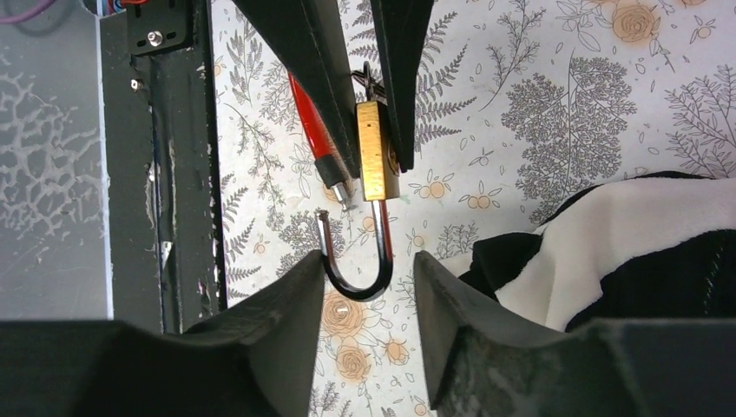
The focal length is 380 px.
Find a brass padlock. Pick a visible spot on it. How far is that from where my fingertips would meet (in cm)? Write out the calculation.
Where the fingertips would meet: at (369, 259), depth ≈ 14.9 cm
Brass padlock: at (379, 165), depth ≈ 11.7 cm
Ahead = object depth - fingertip depth = 11.7 - 14.9 = -3.2 cm
Right of the fingertips ≈ 0.3 cm
Down from the fingertips ≈ -3.3 cm
Distance = sqrt(ahead^2 + right^2 + down^2) = sqrt((-3.2)^2 + 0.3^2 + (-3.3)^2) = 4.6 cm
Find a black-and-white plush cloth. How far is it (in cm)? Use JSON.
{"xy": [629, 255], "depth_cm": 19.8}
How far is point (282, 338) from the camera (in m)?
0.078
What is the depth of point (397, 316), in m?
0.300
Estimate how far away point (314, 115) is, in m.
0.319
